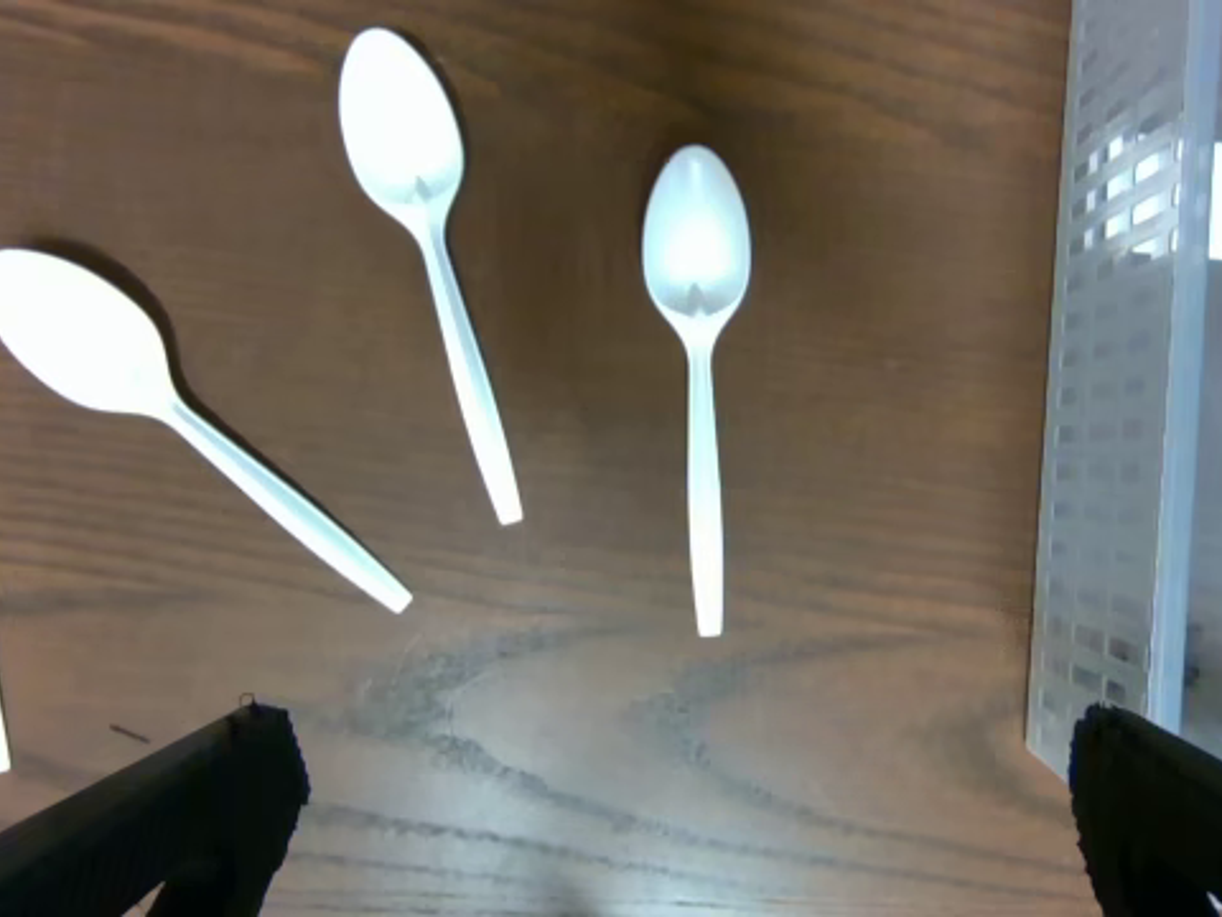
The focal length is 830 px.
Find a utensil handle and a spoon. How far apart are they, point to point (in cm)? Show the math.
Utensil handle: at (304, 520), depth ≈ 28.1 cm
Spoon: at (77, 332), depth ≈ 26.8 cm
Offset in the image plane ≈ 9.4 cm
Depth offset = 28.1 - 26.8 = 1.3 cm
Total distance = √(offset in the image plane² + depth offset²) = √(9.4² + 1.3²) = 9.5 cm
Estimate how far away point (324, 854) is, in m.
0.283
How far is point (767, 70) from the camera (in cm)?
30.1
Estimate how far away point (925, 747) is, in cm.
30.5
